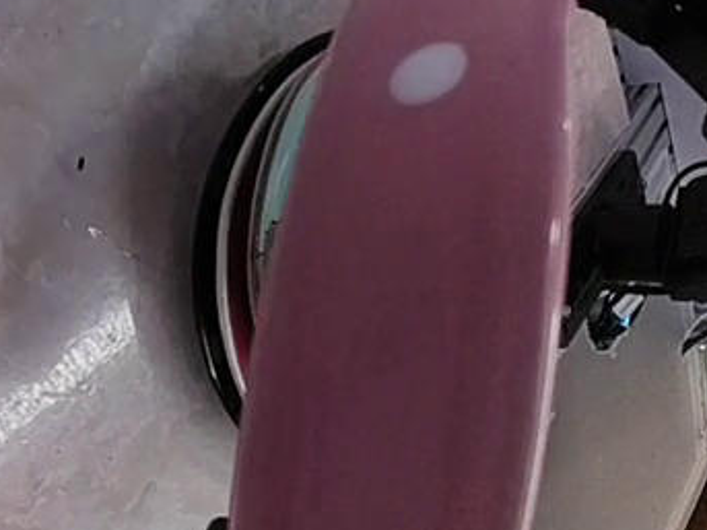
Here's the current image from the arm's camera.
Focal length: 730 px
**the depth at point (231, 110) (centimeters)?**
Close to 31.4cm.

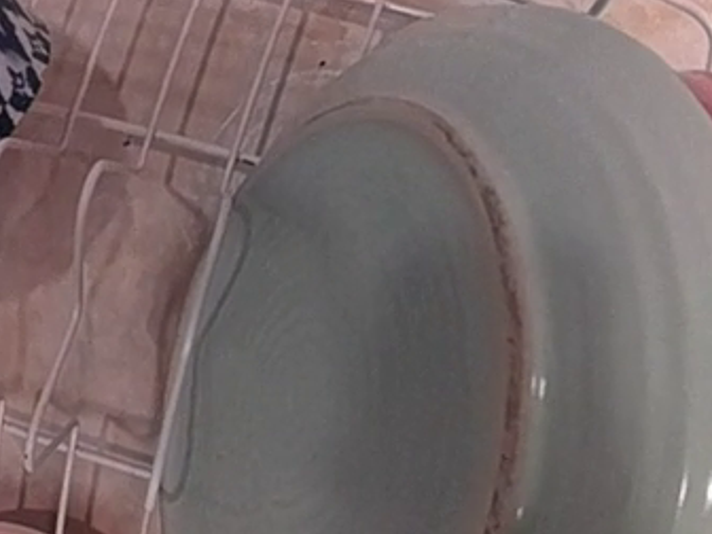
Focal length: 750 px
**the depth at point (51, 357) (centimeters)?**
Close to 26.5cm.

